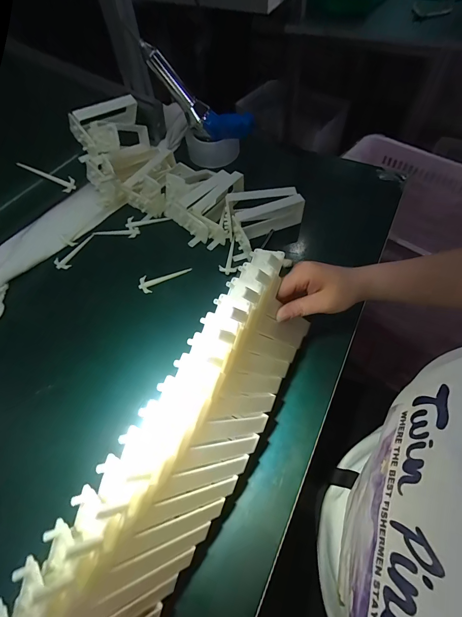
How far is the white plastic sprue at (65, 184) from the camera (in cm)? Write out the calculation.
Edge pixels: (17, 162), (70, 192)
True span ≈ 10.5 cm
Span in the image = √((70 - 17)² + (192 - 162)²) = 61 px
Focal length ≈ 310 px
Distance = focal length × true span / span in the image = 310 × 10.5 / 61 = 53.4 cm
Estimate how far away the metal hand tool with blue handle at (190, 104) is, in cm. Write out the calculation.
Edge pixels: (139, 45), (253, 124)
True span ≈ 26.0 cm
Span in the image = √((253 - 139)² + (124 - 45)²) = 139 px
Distance = focal length × true span / span in the image = 310 × 26.0 / 139 = 58.0 cm
